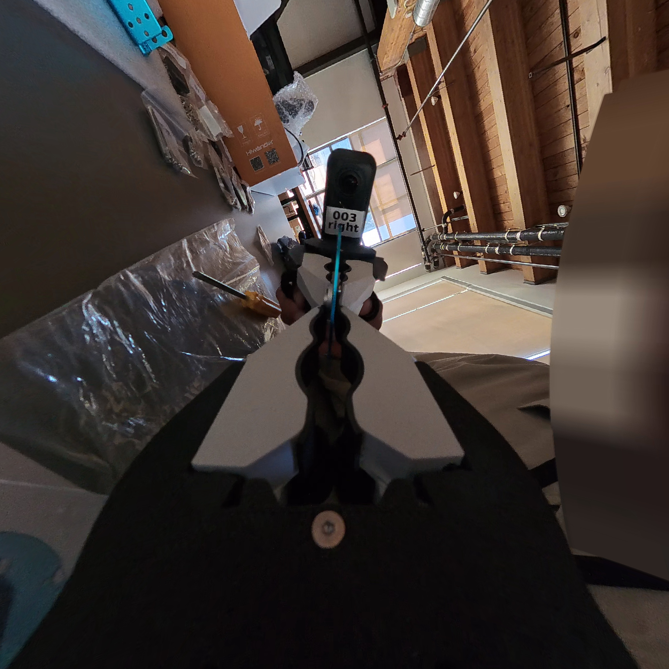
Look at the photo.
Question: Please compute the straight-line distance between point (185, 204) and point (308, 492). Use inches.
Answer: about 9.9 in

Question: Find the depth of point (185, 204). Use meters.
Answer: about 0.216 m

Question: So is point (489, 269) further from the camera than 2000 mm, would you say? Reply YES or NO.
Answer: YES

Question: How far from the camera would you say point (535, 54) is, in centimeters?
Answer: about 288.3 cm

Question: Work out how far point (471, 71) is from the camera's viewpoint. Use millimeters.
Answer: about 3882 mm

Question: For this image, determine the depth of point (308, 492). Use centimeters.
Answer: about 23.4 cm

